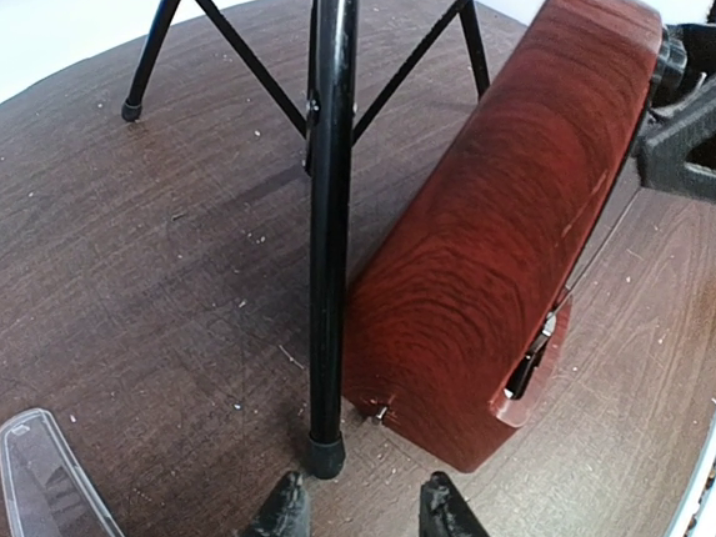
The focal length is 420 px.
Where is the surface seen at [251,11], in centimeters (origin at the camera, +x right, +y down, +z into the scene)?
(-14.3, -34.5, 48.4)

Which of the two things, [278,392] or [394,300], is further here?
[278,392]

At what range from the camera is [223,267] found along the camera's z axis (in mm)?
252

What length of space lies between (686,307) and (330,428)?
0.301 meters

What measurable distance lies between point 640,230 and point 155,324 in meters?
0.385

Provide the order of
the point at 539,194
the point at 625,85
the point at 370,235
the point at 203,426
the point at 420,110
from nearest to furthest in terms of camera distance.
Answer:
the point at 625,85 < the point at 539,194 < the point at 203,426 < the point at 370,235 < the point at 420,110

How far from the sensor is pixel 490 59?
1.518 feet

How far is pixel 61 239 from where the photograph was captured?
0.823 feet

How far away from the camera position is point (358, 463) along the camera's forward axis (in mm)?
194

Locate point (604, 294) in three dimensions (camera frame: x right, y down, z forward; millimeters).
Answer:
(179, 18, 271)

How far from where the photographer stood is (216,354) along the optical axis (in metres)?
0.220

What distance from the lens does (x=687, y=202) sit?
35.5cm

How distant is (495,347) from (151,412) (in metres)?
0.175

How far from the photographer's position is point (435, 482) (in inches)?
3.33

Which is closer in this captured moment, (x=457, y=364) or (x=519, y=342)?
(x=519, y=342)

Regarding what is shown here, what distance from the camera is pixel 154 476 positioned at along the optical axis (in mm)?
177

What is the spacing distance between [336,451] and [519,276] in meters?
0.117

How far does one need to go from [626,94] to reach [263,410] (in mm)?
203

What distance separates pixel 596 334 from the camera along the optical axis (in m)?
0.251

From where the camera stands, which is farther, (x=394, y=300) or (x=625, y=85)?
(x=394, y=300)

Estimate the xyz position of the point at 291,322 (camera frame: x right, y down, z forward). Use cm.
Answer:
(-3.8, 3.1, 23.6)

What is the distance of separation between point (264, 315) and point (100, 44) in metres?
0.453

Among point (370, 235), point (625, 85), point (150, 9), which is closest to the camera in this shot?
point (625, 85)
